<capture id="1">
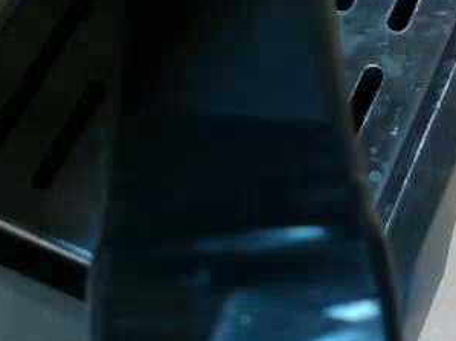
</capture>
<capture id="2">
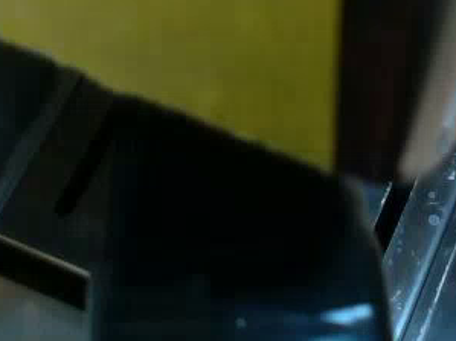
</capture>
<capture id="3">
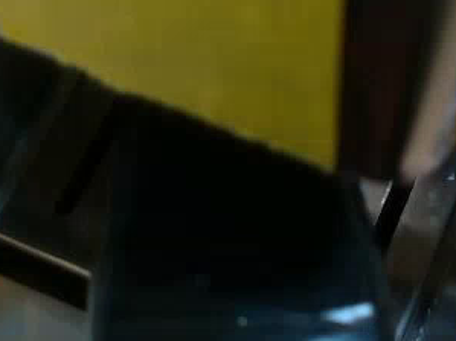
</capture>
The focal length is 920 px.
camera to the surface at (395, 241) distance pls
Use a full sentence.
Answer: In camera coordinates, the surface at (395, 241) has a depth of 0.241 m.
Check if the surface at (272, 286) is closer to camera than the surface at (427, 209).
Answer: Yes
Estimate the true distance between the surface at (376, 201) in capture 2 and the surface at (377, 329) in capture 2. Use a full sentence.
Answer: The segment joining the surface at (376, 201) in capture 2 and the surface at (377, 329) in capture 2 has a length of 0.163 m.
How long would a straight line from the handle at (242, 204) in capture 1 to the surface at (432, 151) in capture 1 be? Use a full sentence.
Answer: The 3D distance between the handle at (242, 204) in capture 1 and the surface at (432, 151) in capture 1 comes to 0.160 m.
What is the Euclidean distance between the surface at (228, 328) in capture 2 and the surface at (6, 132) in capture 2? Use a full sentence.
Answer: The surface at (228, 328) in capture 2 and the surface at (6, 132) in capture 2 sit about 0.178 m from each other.
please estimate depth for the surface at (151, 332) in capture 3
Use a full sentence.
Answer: The range from the camera to the surface at (151, 332) in capture 3 is 0.082 m.
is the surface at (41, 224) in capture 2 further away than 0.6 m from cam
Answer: No
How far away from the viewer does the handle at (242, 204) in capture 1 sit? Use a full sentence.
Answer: The handle at (242, 204) in capture 1 sits 0.085 m from the camera.
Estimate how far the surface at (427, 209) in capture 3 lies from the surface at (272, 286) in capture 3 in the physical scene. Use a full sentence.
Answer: Going straight from the surface at (272, 286) in capture 3 to the surface at (427, 209) in capture 3 covers 0.167 m.
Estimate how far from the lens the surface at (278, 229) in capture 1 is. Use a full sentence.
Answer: The surface at (278, 229) in capture 1 sits 0.084 m from the camera.
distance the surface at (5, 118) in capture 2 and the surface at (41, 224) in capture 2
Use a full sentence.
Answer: The estimated distance from the surface at (41, 224) in capture 2 to the surface at (5, 118) in capture 2 is 0.030 m.
